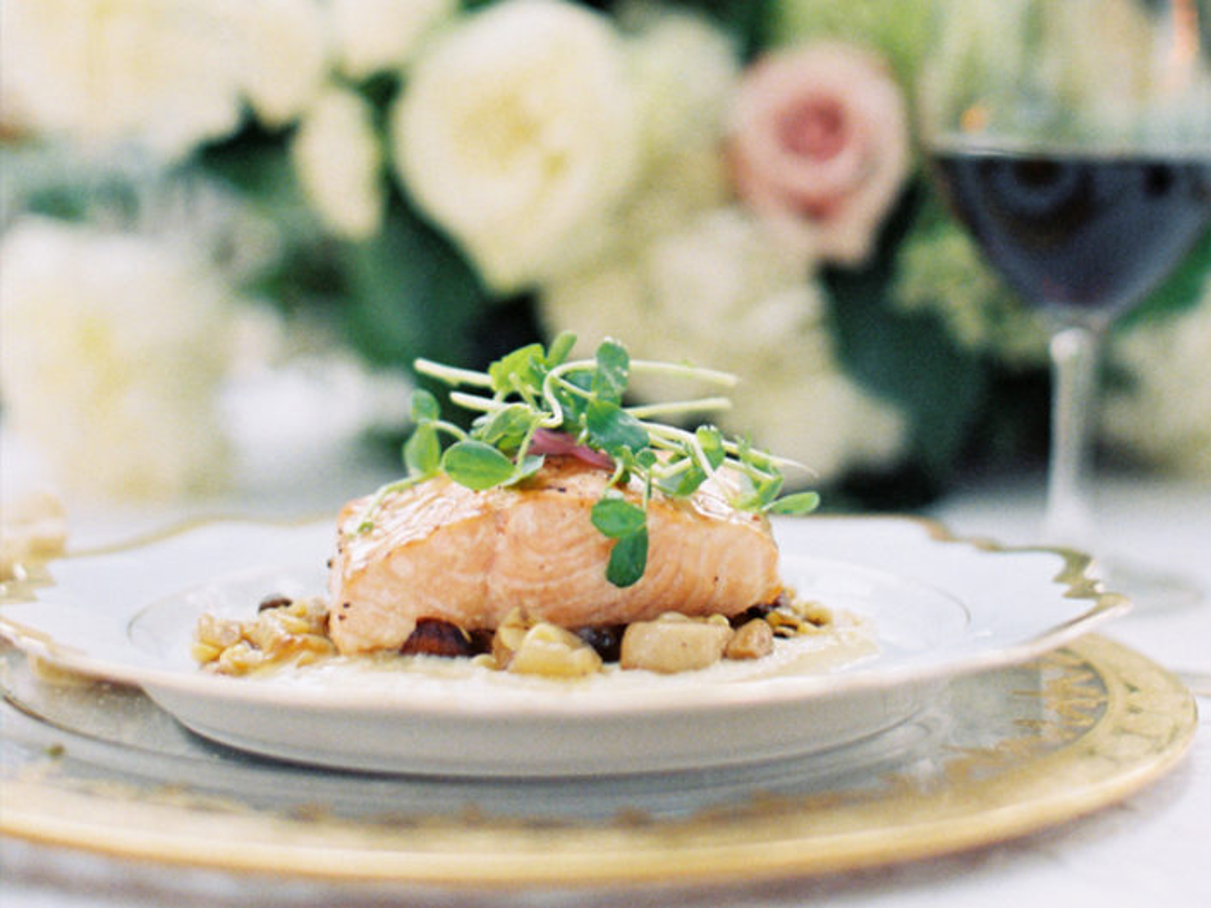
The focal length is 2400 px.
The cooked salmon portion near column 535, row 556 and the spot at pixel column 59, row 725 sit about 4.5in from each other.
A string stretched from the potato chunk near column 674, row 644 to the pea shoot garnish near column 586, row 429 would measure 2.6in.
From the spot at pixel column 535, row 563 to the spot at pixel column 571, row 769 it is 3.2in.
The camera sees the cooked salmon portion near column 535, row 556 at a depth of 22.2in.
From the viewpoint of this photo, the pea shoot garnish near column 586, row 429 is 23.0in away.
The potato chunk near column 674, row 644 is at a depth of 21.4in.
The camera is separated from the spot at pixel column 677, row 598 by 22.4in.
